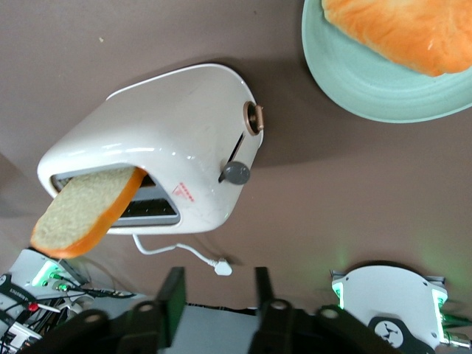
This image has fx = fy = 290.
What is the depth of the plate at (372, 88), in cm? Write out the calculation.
True span ≈ 16.8 cm
Edges: (302, 41), (458, 111)
Apparent span = √((458 - 302)² + (111 - 41)²) = 171 px
Depth = focal length × true span / apparent span = 290 × 16.8 / 171 = 28.5 cm
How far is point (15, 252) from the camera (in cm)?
102.4
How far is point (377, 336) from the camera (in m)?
0.089
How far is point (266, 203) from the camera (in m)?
0.477
